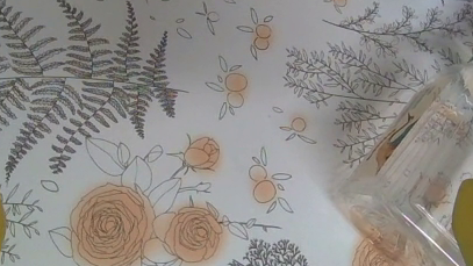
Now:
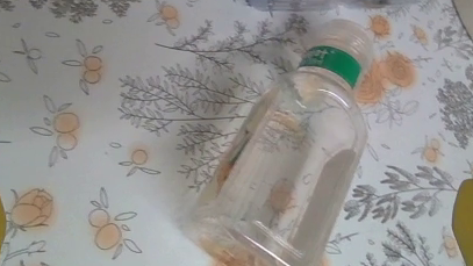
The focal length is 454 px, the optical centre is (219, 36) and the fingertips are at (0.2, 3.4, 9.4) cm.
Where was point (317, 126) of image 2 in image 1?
out of view
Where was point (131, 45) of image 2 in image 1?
[299, 19]
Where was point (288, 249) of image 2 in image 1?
[446, 236]
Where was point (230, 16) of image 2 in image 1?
[399, 1]
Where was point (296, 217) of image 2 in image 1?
[449, 214]
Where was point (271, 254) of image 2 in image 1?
[428, 240]
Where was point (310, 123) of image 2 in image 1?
out of view
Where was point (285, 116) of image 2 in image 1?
[448, 109]
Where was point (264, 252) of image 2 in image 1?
[421, 236]
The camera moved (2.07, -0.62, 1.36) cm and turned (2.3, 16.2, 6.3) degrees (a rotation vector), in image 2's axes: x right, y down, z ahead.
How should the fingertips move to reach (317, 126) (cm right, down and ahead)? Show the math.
Match in image 1: out of view, so can't triangulate
Depth ≈ 23.9 cm
Right of the camera = (x − centre x) × depth ÷ focal length = (317 − 219) × 23.9 ÷ 454 = 5.2 cm
Down from the camera = (y − centre y) × depth ÷ focal length = (126 − 36) × 23.9 ÷ 454 = 4.7 cm
Offset = (right, down, depth) − fingertips = (5.2, 4.7, 23.9) − (0.2, 3.4, 9.4) = (5.0, 1.3, 14.5) cm
Between the fingers? no
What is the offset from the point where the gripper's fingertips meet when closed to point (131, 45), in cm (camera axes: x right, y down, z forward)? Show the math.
Match in image 1: (299, 19)
Lens distortion: small
Corrected for the turn = (299, 19) rotated by (-2.3, -16.2, -6.3) degrees = (169, 36)
Parallax in x = 169 − 131 = 38 px
Pixels from centre = 169 − 219 = -50 px
Depth = (focal length × move right − pixels from centre × move ahead) ÷ parallax = (454 × 2.07 − (-50) × 1.36) ÷ 38 = (939.78 − (-68)) ÷ 38 = 1007.78 ÷ 38 = 26.5 cm
Right of the camera = (x − centre x) × depth ÷ focal length = (131 − 219) × 26.5 ÷ 454 = -5.1 cm
Down from the camera = (y − centre y) × depth ÷ focal length = (45 − 36) × 26.5 ÷ 454 = 0.5 cm
Offset = (right, down, depth) − fingertips = (-5.1, 0.5, 26.5) − (0.2, 3.4, 9.4) = (-5.3, -2.9, 17.1) cm
Between the fingers? no
